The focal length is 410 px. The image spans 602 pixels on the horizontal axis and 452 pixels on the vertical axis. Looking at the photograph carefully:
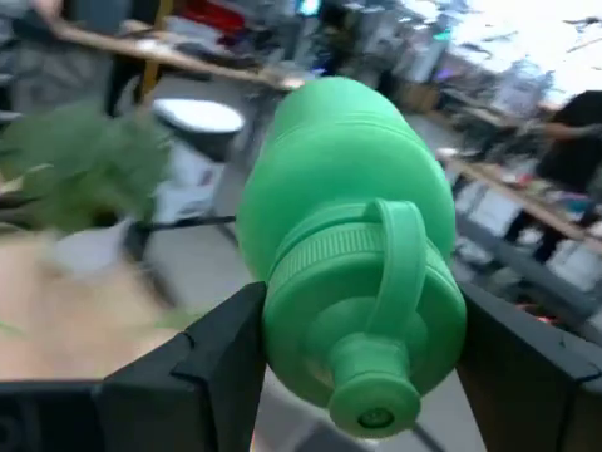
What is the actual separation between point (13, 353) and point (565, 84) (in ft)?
13.942

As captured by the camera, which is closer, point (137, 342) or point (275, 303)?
point (275, 303)

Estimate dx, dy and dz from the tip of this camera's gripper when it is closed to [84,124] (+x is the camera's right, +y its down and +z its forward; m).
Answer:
(-0.274, -0.140, 0.385)

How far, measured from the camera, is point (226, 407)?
2.75 inches

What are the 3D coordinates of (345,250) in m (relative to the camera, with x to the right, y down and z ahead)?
(0.010, 0.005, 0.088)

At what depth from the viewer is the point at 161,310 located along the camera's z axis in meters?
0.567

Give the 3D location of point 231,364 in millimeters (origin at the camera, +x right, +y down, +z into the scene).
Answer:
(-12, 24, 72)

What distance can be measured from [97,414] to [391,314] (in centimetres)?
5.9

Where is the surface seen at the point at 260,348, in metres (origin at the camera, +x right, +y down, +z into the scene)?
(-0.009, 0.027, 0.090)

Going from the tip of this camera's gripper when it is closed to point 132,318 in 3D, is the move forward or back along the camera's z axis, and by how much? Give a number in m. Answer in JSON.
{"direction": "forward", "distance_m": 0.428}

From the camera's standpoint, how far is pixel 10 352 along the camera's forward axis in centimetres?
43.7

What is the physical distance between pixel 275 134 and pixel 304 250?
0.056 metres

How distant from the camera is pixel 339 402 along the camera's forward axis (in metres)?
0.080

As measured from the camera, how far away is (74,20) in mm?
1911

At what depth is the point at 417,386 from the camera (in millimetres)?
94

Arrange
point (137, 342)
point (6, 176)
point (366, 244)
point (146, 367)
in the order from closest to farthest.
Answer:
point (146, 367)
point (366, 244)
point (6, 176)
point (137, 342)

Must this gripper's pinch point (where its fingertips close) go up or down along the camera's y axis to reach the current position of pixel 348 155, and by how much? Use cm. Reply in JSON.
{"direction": "up", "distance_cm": 3.8}

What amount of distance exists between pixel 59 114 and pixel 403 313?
0.536 m

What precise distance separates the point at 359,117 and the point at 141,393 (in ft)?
0.324

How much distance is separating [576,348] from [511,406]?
0.016 m

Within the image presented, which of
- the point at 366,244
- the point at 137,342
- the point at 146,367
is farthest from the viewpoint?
the point at 137,342

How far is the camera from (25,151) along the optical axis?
0.431 m

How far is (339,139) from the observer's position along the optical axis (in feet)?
0.375

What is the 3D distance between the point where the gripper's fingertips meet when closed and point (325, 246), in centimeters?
2.4

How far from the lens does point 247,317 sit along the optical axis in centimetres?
8.3

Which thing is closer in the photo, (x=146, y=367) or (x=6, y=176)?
(x=146, y=367)
